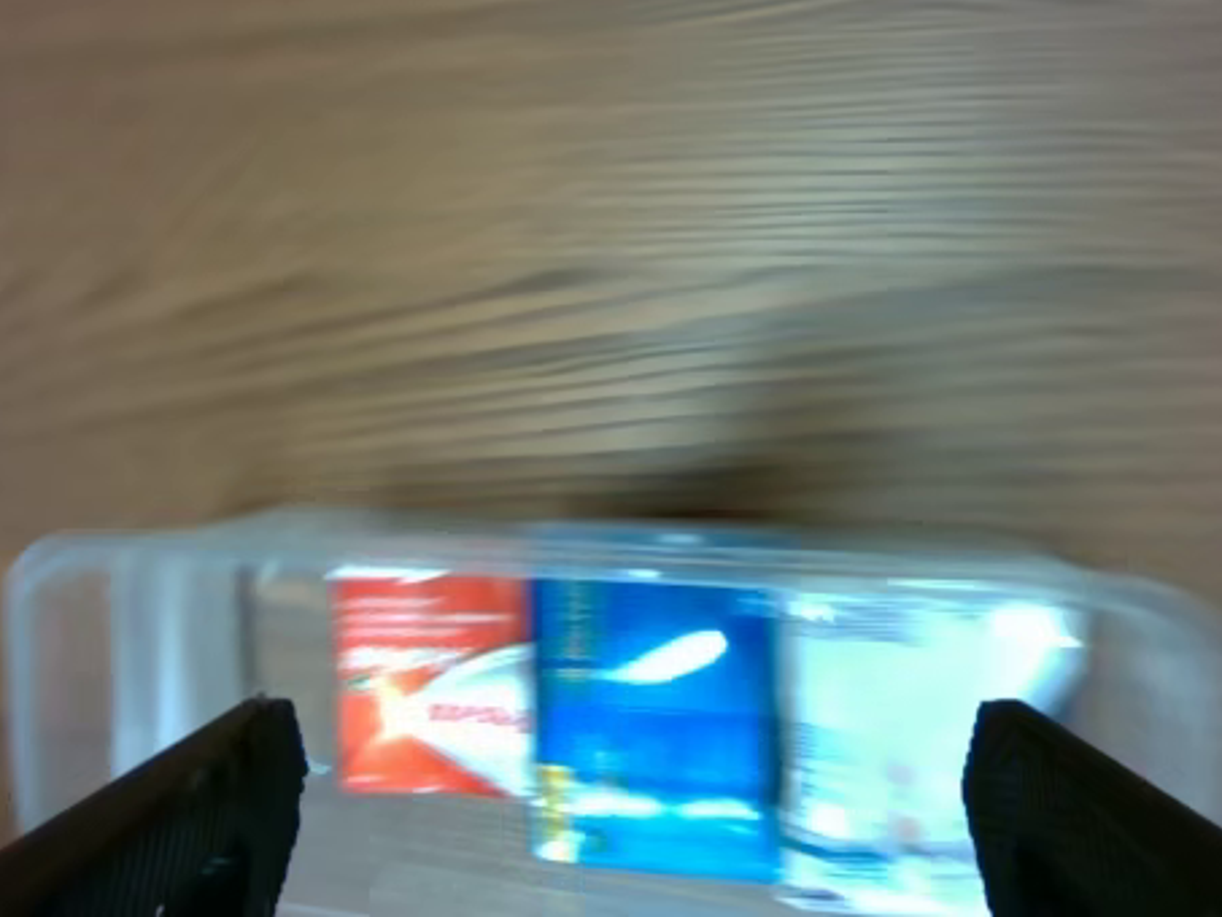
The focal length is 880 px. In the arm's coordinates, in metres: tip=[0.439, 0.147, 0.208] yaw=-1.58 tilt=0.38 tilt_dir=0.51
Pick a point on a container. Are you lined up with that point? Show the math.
Container: at (163, 621)
Going straight down, the gripper lands at: (744, 467)
Gap right in the picture ~ -0.240 m
Gap up in the picture ~ -0.074 m
Picture right, in the arm's axes = (cos(yaw), sin(yaw)) = (cos(-1.58), sin(-1.58)) = (-0.009, -1.000)
Picture up, in the arm's axes = (-sin(yaw), cos(yaw)) = (1.000, -0.009)
Move = gap right * picture right + gap up * picture up = -0.240 * (-0.009, -1.000) + (-0.074) * (1.000, -0.009) = (-0.072, 0.241) m
Goal = tip + move = (0.439, 0.147) + (-0.072, 0.241) = (0.367, 0.388) m
Length of the move = sqrt((-0.072)**2 + 0.241**2) = 0.252 m
Lined up (within 0.02 m)? 0.252 >= 0.02, so no
